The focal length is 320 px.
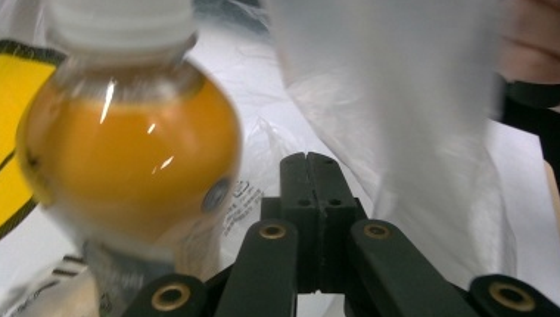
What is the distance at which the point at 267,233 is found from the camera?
0.242 feet

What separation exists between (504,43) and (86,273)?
0.25 metres

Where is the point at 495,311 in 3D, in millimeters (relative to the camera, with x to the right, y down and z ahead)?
(35, 25, 52)

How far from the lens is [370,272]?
62mm

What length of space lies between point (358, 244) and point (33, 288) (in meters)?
0.19

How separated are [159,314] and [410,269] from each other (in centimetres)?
4.5

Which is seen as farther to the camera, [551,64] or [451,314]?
[551,64]

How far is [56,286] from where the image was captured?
172 mm

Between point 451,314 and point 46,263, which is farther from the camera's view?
point 46,263

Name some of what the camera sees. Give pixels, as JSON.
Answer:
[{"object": "bottle", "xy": [128, 149]}]

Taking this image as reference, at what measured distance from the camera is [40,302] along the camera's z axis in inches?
6.48

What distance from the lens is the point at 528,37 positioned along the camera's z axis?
0.460 feet

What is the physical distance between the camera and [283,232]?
7.2cm

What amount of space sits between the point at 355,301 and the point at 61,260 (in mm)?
185

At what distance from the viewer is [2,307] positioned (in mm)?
161

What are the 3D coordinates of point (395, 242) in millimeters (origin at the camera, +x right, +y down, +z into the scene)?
(24, 18, 68)

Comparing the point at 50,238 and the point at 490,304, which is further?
the point at 50,238

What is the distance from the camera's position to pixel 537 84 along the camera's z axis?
158 mm
